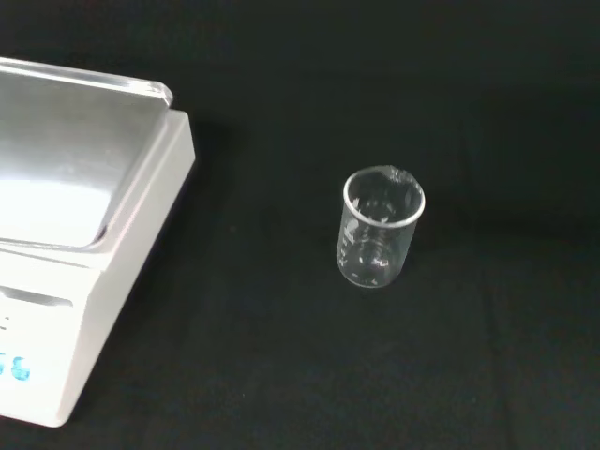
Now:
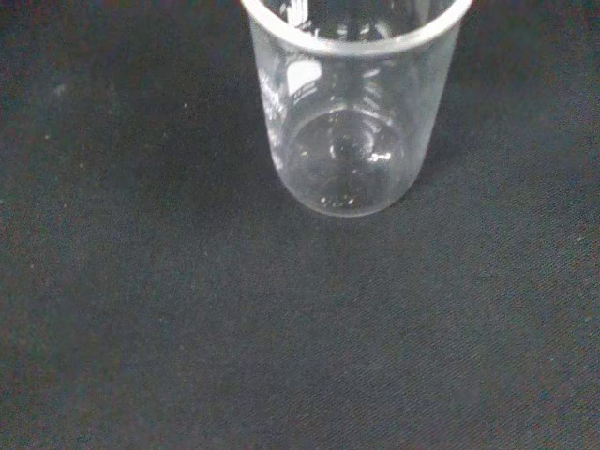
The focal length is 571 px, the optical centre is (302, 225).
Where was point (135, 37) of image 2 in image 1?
[263, 198]
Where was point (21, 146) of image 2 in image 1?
[216, 248]
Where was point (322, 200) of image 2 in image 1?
[362, 274]
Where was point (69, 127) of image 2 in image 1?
[238, 240]
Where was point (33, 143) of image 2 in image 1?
[222, 247]
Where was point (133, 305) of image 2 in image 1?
[280, 318]
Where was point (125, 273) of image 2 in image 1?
[274, 305]
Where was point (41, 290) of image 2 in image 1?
[238, 311]
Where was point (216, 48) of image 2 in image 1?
[303, 204]
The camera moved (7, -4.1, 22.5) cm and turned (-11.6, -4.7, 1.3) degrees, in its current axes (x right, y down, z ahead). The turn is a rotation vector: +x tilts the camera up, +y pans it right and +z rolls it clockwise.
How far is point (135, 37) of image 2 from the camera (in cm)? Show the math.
Same point in image 1: (263, 198)
Lens distortion: small
With the camera's turn undone = (263, 198) rotated by (11.6, 4.7, -1.3) degrees = (308, 80)
Disparity in x = 308 - 135 = 173 px
Pixels from centre = 308 - 302 = 6 px
Depth = (focal length * move right - pixels from centre * move ahead) / disparity = (571 * 7 - 6 * 22.5) / 173 = (3997 - 135) / 173 = 3862 / 173 = 22.3 cm
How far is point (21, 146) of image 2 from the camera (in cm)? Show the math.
Same point in image 1: (216, 248)
Lens distortion: small
With the camera's turn undone = (216, 248) rotated by (11.6, 4.7, -1.3) degrees = (262, 133)
Disparity in x = 262 - 21 = 241 px
Pixels from centre = 262 - 302 = -40 px
Depth = (focal length * move right - pixels from centre * move ahead) / disparity = (571 * 7 - (-40) * 22.5) / 241 = (3997 - (-900)) / 241 = 4897 / 241 = 20.3 cm
